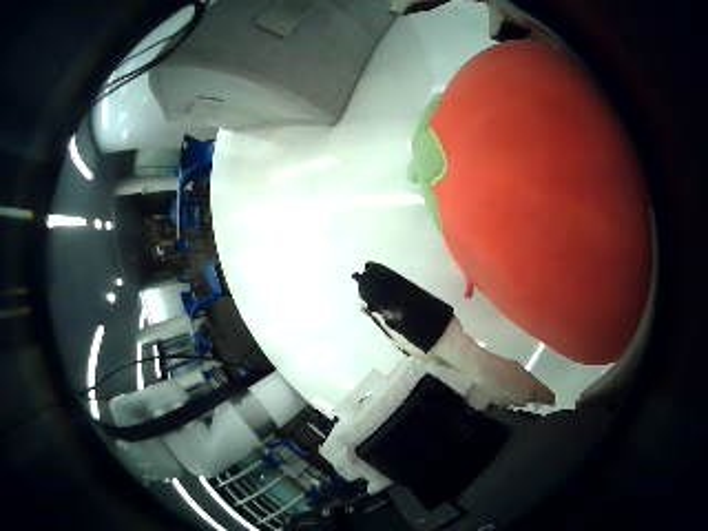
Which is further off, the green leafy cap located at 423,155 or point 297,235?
I'd go with point 297,235.
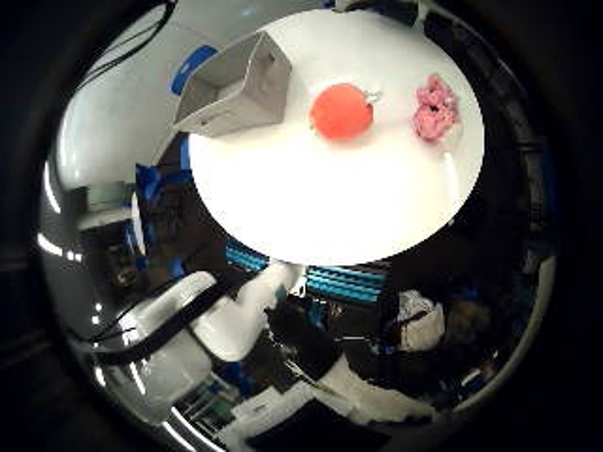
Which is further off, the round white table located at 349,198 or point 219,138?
I'd go with point 219,138.
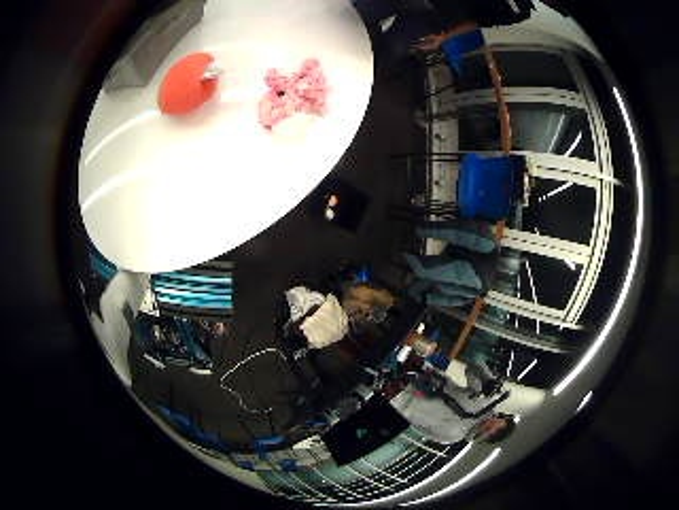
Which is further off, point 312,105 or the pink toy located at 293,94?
I'd go with point 312,105.
